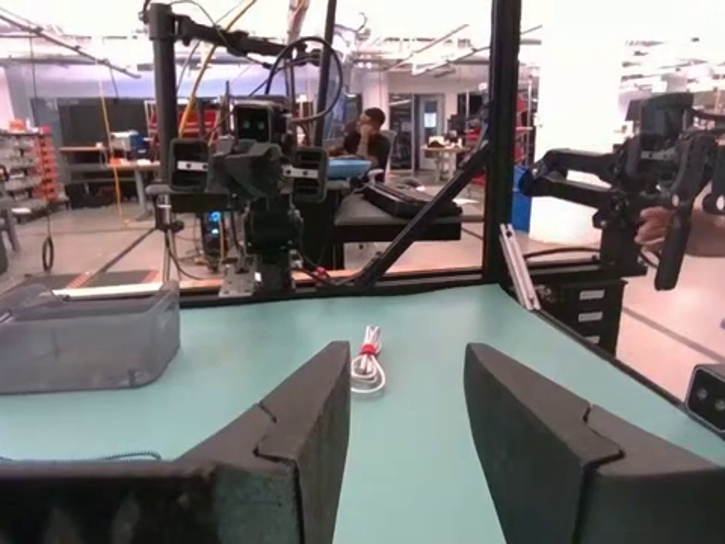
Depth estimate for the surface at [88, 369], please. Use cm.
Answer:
51.3
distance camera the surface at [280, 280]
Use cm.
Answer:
77.4
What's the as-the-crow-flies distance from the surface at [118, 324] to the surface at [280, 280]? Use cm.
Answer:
29.6
